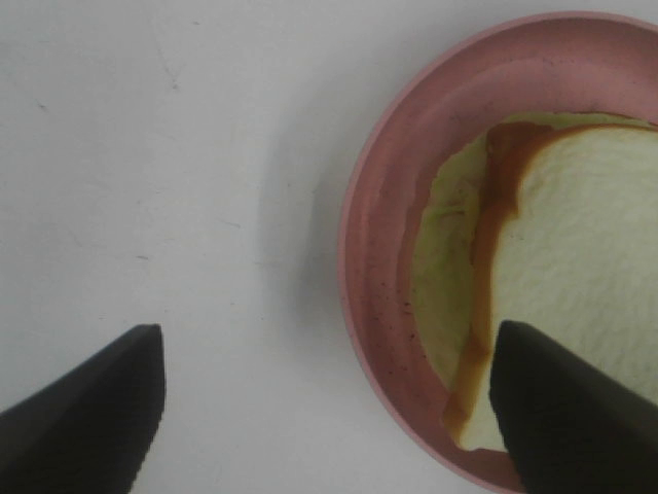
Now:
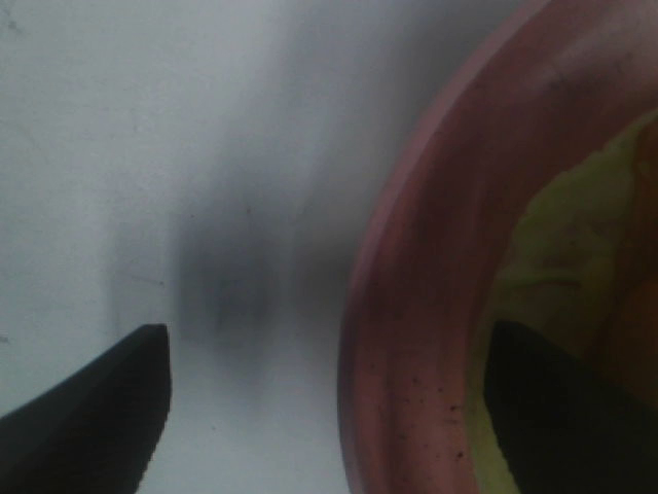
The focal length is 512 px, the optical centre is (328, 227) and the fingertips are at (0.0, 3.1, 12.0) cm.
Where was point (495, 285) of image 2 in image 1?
[422, 218]
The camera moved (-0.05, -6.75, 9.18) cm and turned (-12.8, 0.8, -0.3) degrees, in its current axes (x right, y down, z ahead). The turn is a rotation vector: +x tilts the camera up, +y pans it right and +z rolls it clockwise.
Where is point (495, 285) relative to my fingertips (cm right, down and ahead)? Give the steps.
In image 1: (422, 218)
Lens distortion: small
With the camera's turn undone = (422, 218) rotated by (12.8, -0.8, 0.3) degrees = (418, 102)
Disparity in y = 102 - 285 = -183 px
Pixels from centre = 102 - 227 = -125 px
Depth = (focal length * move down - pixels from centre * move ahead) / disparity = (512 * (-6.75) - (-125) * 9.18) / (-183) = (-3456 - (-1147.5)) / (-183) = -2308.5 / (-183) = 12.6 cm
Right of the camera = (x - centre x) * depth / focal length = (495 - 328) * 12.6 / 512 = 4.1 cm
Down from the camera = (y - centre y) * depth / focal length = (285 - 227) * 12.6 / 512 = 1.4 cm
From the fingertips = (right, down, depth) - fingertips = (4.1, 1.4, 12.6) - (0.0, 3.1, 12.0) = (4.1, -1.7, 0.6) cm
Between the fingers? maybe
